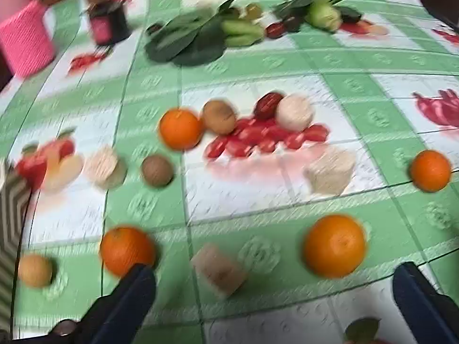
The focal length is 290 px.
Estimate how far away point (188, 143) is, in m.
0.20
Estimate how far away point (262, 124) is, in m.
0.23
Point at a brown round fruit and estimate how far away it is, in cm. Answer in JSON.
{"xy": [217, 115], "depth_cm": 20.0}
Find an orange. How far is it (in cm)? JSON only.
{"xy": [335, 241], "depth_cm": 13.6}
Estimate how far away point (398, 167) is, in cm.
20.4
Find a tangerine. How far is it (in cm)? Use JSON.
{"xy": [125, 246], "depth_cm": 13.1}
